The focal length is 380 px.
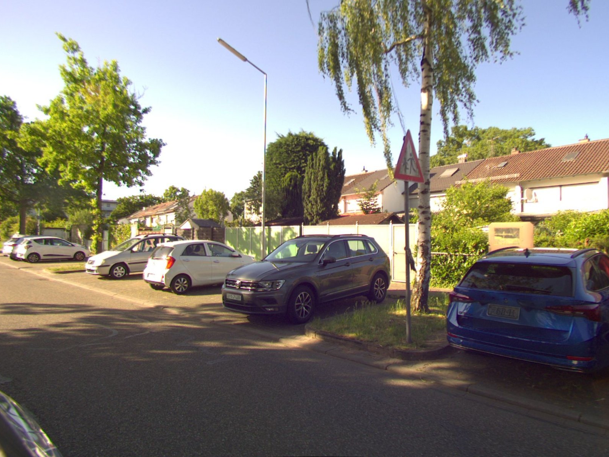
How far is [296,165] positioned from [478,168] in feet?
55.0

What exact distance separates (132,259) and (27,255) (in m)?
12.3

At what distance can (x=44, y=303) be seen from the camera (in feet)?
29.9

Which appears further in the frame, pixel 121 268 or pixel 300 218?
pixel 300 218

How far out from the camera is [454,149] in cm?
4890

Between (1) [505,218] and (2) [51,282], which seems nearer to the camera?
(1) [505,218]

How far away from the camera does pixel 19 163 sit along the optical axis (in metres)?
29.8

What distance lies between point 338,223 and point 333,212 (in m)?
1.19

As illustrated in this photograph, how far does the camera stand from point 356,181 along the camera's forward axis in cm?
1690

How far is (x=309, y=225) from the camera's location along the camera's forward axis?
1591 centimetres

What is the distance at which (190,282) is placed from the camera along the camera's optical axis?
1109cm

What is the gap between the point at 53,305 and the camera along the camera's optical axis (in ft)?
28.8

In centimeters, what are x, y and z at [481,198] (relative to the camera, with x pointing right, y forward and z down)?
(618, 1299, -102)

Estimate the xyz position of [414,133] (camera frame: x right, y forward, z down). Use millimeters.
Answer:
(1597, 5437, -1331)

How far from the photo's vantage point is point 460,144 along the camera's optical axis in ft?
165

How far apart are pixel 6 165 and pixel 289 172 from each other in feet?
72.5

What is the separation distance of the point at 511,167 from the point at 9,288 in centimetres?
3028

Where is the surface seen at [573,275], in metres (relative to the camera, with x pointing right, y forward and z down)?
(4.37, 6.01, 0.75)

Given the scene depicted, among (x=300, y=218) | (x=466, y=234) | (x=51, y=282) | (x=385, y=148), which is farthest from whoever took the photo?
(x=300, y=218)

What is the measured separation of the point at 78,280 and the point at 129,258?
189 cm

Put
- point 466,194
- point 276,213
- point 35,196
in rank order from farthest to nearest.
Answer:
point 35,196
point 466,194
point 276,213

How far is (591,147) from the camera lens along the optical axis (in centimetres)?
2529

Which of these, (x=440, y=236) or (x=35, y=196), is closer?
(x=440, y=236)
